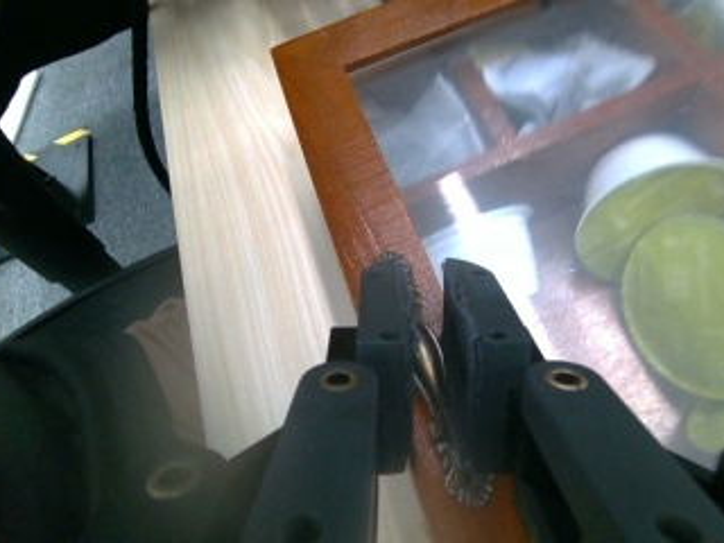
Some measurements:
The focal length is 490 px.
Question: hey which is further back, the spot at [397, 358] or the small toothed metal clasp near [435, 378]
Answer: The small toothed metal clasp near [435, 378], I'd say.

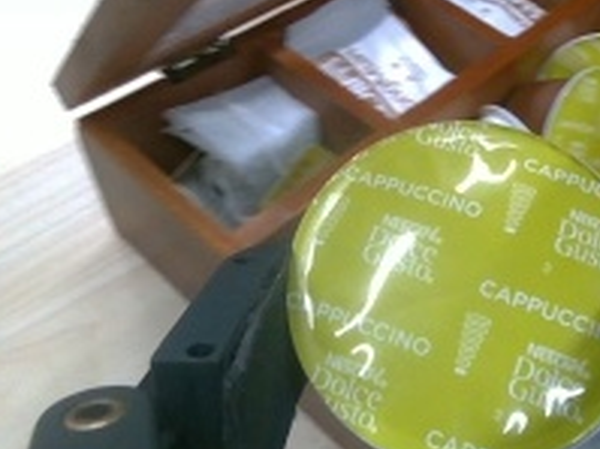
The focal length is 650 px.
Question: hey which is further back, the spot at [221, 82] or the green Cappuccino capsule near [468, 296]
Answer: The spot at [221, 82], I'd say.

